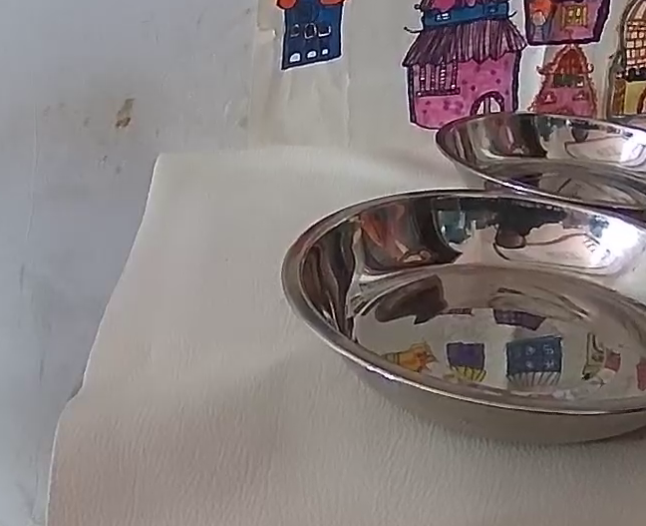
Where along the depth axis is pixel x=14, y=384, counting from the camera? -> Approximately 21.2 in.
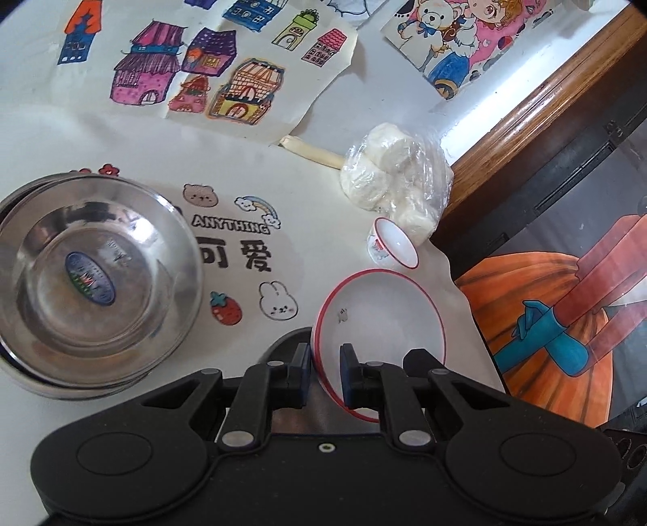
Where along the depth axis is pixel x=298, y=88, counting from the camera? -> Approximately 14.4 in.
